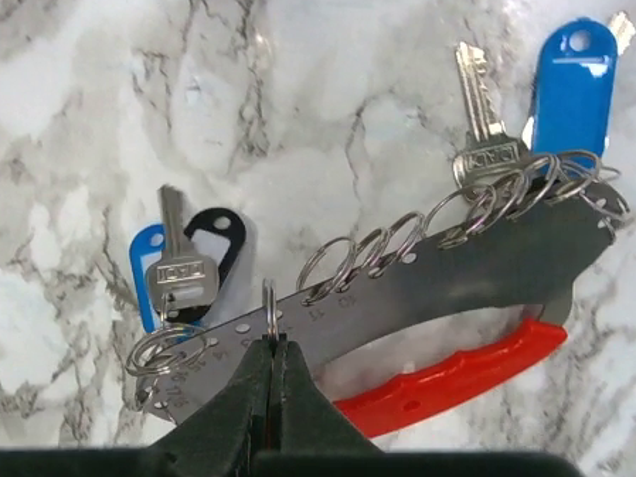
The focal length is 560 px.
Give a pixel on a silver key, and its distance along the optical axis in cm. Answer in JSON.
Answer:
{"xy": [480, 121], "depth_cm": 19.2}

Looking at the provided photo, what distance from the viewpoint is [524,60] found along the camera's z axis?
0.615 ft

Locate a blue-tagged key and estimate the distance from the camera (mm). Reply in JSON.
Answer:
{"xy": [577, 71], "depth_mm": 177}

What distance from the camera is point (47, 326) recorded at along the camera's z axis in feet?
0.76

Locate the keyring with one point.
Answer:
(410,290)

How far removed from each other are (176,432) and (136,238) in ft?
0.47

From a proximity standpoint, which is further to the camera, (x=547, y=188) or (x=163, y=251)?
(x=163, y=251)

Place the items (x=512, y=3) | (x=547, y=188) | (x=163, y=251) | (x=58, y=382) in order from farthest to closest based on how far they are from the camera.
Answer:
1. (x=58, y=382)
2. (x=163, y=251)
3. (x=512, y=3)
4. (x=547, y=188)

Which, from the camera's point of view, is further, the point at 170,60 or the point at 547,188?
the point at 170,60

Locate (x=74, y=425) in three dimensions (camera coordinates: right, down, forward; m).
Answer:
(-0.109, 0.084, 0.239)

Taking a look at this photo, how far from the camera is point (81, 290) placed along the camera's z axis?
0.23m

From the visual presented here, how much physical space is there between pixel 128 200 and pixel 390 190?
0.10 m

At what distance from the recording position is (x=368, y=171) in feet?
0.66

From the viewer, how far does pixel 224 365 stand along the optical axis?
0.16m

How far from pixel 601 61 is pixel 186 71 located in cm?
13.8

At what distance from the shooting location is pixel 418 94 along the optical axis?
0.19 meters

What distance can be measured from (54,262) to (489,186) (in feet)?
0.57

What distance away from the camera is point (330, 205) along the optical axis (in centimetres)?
20.5

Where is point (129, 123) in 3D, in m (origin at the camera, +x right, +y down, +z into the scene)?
(-0.071, -0.043, 0.211)

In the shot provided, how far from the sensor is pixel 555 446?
8.18 inches
